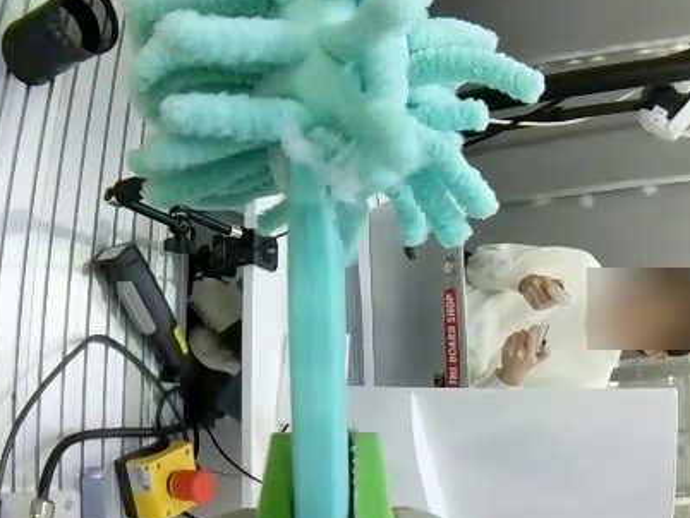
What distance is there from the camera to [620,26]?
2.639 metres

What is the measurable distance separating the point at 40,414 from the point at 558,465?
50.1 centimetres

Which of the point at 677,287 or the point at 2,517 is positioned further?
the point at 677,287

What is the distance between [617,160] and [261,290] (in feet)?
7.033

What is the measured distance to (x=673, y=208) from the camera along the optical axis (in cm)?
226.2

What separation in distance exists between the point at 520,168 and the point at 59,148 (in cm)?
233.9

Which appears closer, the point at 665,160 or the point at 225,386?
the point at 225,386

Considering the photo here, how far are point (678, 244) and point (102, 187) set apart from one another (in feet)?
7.229

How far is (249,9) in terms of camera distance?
4.44 inches

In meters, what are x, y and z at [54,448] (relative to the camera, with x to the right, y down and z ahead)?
(-0.297, 0.189, 0.562)

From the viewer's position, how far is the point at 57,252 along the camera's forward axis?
2.033 feet

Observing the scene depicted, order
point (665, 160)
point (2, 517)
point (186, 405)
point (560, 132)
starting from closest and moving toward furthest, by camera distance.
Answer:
point (2, 517) → point (186, 405) → point (665, 160) → point (560, 132)

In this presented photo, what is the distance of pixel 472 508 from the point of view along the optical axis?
0.541 metres

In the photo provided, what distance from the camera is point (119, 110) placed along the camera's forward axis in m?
0.739

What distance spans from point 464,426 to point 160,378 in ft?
1.250

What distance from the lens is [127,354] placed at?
2.251ft

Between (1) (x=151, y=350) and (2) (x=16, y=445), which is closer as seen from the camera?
(2) (x=16, y=445)

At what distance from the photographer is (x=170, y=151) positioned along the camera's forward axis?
4.60 inches

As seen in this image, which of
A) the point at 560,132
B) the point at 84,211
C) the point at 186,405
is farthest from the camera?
the point at 560,132

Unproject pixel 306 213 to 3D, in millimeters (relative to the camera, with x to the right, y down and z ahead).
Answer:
(-7, -8, 110)

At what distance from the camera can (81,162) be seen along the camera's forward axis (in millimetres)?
671

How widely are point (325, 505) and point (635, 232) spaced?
2524 millimetres

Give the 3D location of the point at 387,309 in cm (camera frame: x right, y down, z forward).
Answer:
(7.2, 8.5, 104.2)
